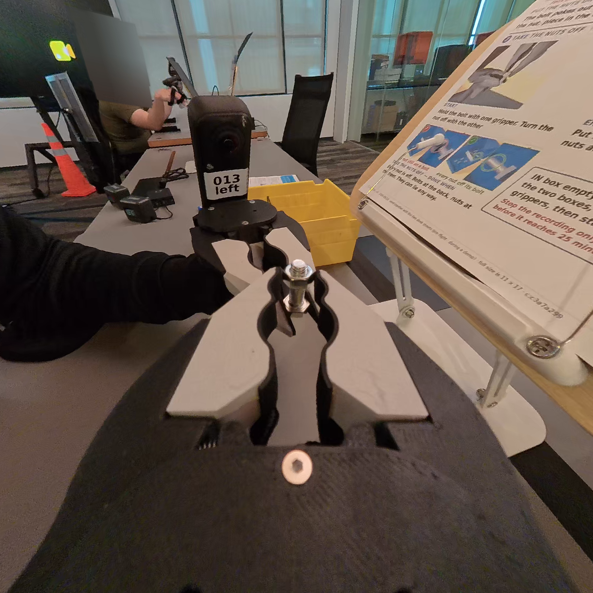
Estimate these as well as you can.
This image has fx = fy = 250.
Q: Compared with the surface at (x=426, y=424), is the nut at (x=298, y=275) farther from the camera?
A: yep
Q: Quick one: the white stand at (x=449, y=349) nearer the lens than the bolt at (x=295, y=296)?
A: nope
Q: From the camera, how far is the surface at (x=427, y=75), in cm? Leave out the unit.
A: 418.7
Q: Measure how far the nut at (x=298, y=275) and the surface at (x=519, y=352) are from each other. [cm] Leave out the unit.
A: 12.3
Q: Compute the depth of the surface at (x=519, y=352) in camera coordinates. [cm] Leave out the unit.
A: 13.0
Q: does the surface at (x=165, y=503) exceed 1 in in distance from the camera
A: yep
